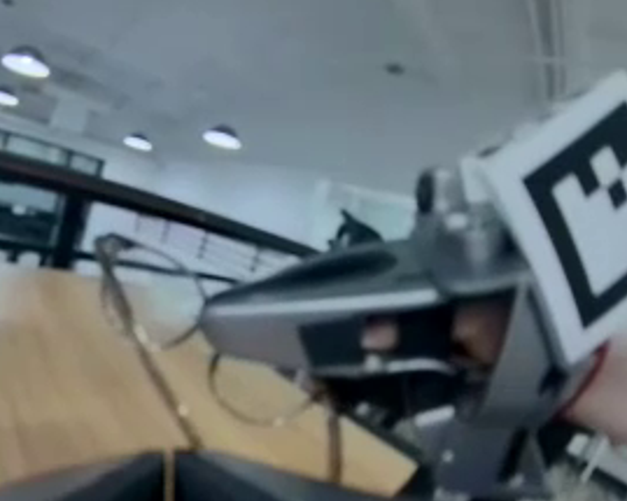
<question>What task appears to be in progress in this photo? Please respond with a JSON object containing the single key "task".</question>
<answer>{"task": "handling a pair of eyeglasses with a gripper"}</answer>
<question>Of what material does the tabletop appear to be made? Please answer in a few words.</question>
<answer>Light-coloured wood</answer>
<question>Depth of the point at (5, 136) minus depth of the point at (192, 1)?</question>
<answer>Approx. 1.13m</answer>
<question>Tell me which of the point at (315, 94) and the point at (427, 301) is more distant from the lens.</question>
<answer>The point at (315, 94)</answer>
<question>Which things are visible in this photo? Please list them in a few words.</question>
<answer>Eyeglasses, grey gripper device, black-and-white marker, tabletop, ceiling lamps</answer>
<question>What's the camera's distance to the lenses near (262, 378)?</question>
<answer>Approx. 0.57m</answer>
